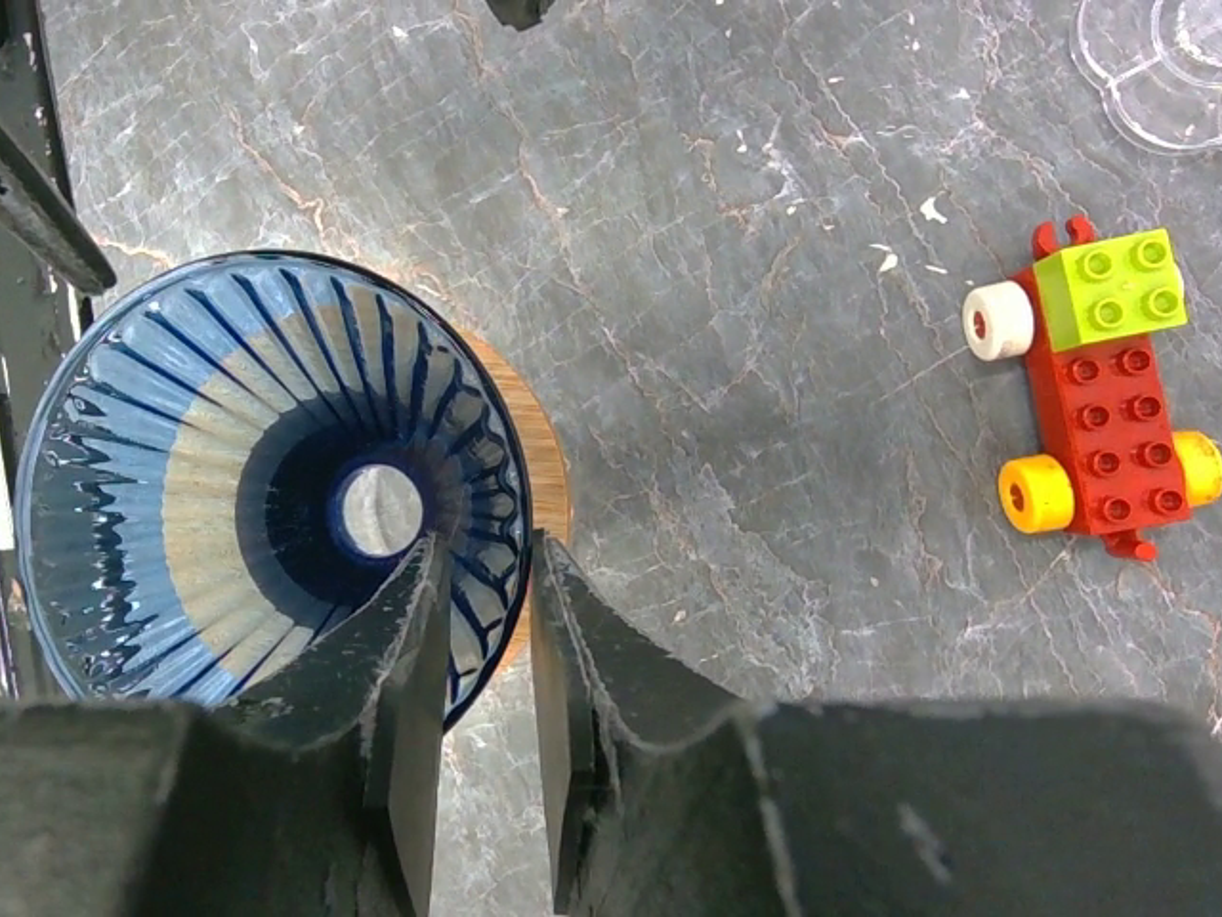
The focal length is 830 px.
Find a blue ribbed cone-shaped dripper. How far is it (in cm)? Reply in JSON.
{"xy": [268, 390], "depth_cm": 17.8}
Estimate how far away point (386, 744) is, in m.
0.069
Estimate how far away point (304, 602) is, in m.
0.192
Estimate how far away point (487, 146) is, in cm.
34.1
